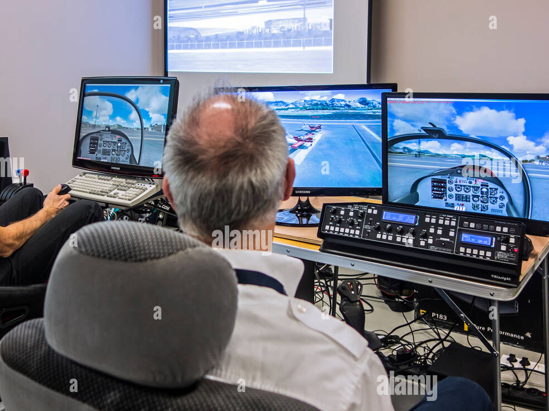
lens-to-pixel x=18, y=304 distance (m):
2.2
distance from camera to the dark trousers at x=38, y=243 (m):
2.4
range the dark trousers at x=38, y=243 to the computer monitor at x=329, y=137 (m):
1.1
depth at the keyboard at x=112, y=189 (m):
2.8
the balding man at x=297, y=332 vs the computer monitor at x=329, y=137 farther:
computer monitor
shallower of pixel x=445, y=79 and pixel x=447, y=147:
pixel x=447, y=147
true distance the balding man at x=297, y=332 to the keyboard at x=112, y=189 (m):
1.7
